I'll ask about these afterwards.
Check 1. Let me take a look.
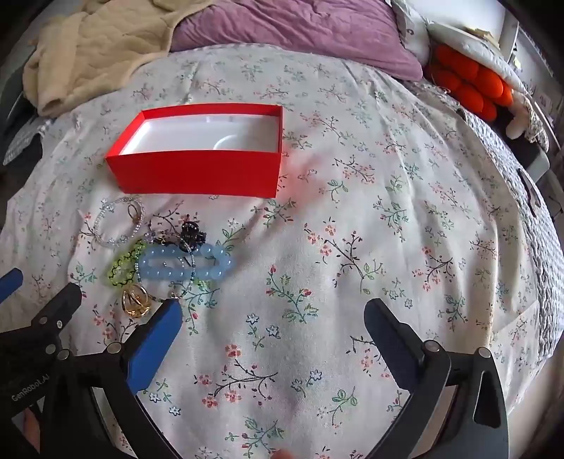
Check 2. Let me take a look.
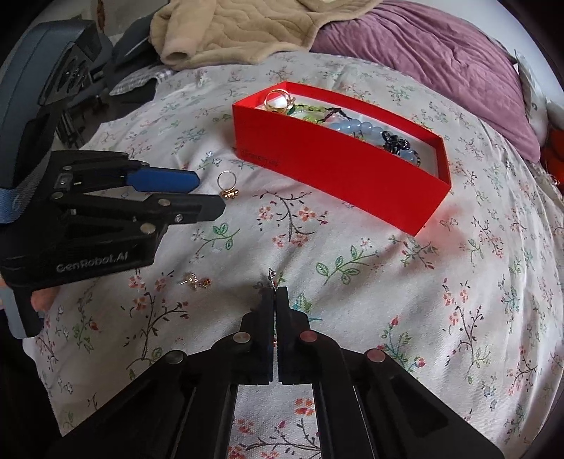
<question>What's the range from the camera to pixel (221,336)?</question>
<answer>Estimated at 11.0 centimetres.</answer>
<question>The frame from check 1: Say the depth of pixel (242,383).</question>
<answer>Approximately 13.1 centimetres.</answer>
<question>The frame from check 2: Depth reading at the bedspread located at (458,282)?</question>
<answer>11.5 centimetres or so.</answer>
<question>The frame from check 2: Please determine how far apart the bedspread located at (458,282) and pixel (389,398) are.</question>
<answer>roughly 12.5 centimetres</answer>
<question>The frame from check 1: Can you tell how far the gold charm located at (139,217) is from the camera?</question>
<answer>It's roughly 19.3 centimetres from the lens.</answer>
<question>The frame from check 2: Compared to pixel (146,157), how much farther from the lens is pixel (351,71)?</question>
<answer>About 9.9 centimetres.</answer>
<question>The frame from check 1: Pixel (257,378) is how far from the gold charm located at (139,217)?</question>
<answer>Around 18.9 centimetres, point to point.</answer>
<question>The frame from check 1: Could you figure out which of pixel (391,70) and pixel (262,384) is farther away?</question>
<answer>I'd go with pixel (391,70).</answer>
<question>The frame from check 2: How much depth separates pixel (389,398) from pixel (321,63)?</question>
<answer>Pixel (321,63) sits 29.2 centimetres further back.</answer>
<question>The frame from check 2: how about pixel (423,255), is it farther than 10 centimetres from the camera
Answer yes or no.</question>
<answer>yes</answer>
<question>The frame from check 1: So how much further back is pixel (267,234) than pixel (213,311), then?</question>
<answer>3.1 centimetres farther.</answer>
